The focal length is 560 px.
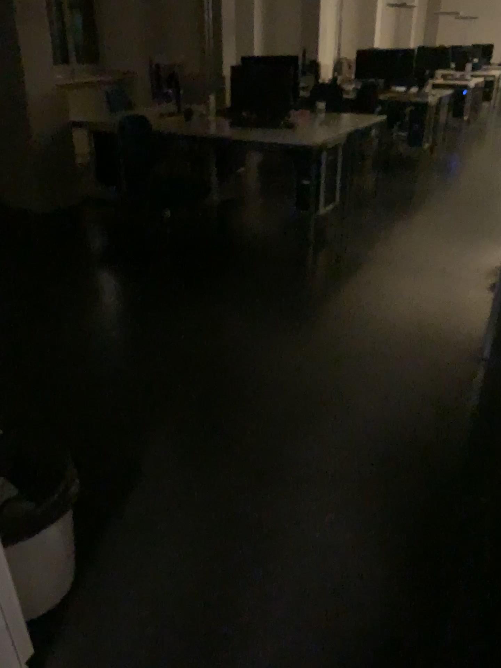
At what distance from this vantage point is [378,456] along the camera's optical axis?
6.69ft

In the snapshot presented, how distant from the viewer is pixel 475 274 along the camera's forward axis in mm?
3578

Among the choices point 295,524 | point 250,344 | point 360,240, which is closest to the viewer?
point 295,524

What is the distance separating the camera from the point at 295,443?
2113mm

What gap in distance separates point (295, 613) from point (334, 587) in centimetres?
14

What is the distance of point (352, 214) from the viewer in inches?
185

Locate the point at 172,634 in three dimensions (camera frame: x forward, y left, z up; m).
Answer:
(1.44, 0.20, -0.79)

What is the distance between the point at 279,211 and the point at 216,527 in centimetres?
350

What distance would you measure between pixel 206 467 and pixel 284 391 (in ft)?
1.87

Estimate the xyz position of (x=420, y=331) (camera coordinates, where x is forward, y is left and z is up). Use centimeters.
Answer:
(290, -88, -2)

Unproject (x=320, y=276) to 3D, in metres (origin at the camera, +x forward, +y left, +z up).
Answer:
(3.56, -0.45, 0.32)

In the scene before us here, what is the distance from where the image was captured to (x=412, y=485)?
1907mm

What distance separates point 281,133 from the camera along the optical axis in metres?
4.30

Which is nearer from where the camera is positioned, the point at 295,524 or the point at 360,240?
the point at 295,524

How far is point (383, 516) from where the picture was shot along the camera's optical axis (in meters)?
1.78

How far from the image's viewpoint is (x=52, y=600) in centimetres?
149

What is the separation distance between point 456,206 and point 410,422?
3.23 meters

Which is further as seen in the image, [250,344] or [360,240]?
[360,240]

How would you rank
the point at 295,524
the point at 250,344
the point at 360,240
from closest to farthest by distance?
the point at 295,524 → the point at 250,344 → the point at 360,240

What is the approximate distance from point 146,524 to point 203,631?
0.41m

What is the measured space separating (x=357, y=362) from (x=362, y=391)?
0.24m

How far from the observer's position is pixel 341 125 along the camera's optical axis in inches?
177

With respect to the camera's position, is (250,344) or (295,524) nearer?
(295,524)
